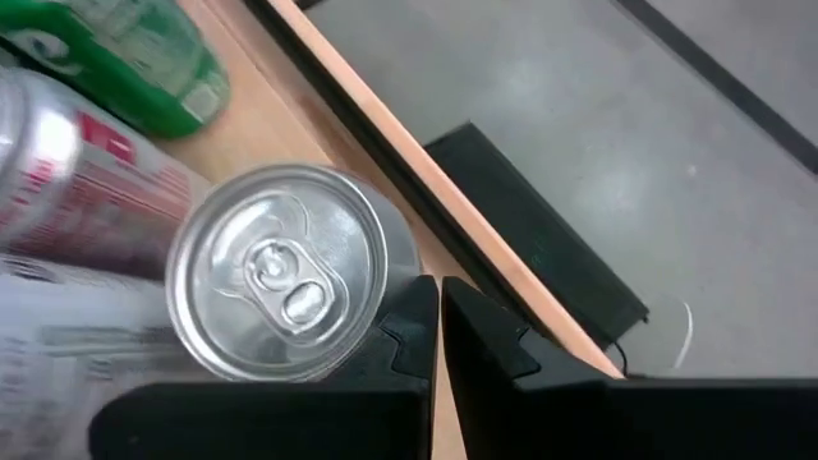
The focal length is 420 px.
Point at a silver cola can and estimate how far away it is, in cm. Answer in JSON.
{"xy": [294, 253], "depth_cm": 11.2}
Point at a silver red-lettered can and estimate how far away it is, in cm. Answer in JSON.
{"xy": [97, 193], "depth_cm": 13.4}
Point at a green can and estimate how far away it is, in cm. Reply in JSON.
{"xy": [123, 49], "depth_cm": 17.4}
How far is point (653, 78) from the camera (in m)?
1.320
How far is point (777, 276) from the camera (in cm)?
112.4
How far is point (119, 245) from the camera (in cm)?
15.2
